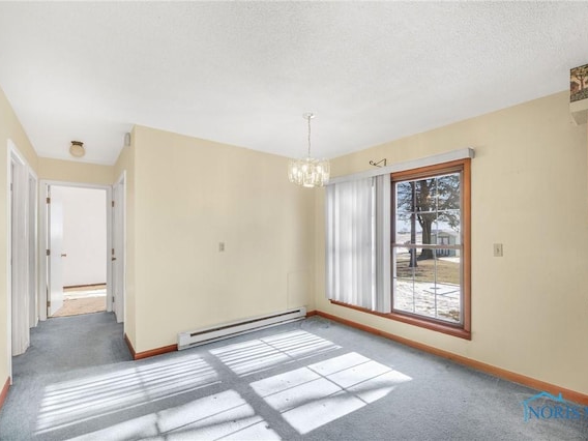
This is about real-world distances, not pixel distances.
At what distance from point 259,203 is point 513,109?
10.1 ft

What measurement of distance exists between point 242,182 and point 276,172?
0.61 m

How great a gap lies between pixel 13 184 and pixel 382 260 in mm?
4352

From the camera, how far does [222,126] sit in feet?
11.0

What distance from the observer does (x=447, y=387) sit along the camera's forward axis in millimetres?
2557

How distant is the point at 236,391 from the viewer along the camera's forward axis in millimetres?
2578

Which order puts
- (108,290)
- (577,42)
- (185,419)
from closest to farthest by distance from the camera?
1. (577,42)
2. (185,419)
3. (108,290)

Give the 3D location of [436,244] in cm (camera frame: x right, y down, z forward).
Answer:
(164, 28, 340)

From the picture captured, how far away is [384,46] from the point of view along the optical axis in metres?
1.86

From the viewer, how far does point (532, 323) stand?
2.55 m

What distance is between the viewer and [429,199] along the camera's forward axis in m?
3.51

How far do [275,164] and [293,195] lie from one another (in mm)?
552

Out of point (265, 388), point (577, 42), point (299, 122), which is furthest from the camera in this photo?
point (299, 122)

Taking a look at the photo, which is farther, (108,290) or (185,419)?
(108,290)

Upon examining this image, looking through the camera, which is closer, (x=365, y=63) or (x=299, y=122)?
(x=365, y=63)

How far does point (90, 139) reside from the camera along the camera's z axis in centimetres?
377

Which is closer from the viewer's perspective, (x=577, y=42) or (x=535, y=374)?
(x=577, y=42)

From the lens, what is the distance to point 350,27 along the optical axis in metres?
1.70

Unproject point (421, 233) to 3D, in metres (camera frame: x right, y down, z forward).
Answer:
(1.54, 0.16, 3.56)

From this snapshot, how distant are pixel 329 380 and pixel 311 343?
0.94 metres

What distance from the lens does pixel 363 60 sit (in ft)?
6.62

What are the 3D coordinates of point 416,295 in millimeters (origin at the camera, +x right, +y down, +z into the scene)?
(1496, 913, 3611)

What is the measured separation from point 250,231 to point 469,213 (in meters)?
2.68
